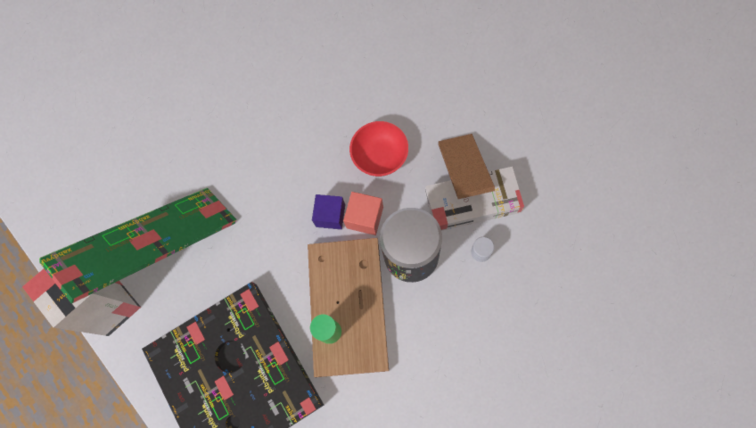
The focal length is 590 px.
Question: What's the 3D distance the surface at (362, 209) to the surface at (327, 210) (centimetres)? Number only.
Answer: 4.7

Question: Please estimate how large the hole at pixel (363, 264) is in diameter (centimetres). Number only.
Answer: 1.2

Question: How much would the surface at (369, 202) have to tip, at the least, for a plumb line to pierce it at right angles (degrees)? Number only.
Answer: 0

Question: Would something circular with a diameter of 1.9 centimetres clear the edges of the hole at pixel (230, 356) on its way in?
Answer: Yes

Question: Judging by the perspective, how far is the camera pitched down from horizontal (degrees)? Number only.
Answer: 74

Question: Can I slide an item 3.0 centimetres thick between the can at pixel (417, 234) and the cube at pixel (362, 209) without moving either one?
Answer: No

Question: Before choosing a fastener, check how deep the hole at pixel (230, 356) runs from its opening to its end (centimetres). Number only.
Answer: 1.4

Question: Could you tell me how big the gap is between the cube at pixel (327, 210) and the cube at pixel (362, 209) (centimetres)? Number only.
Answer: 0.6

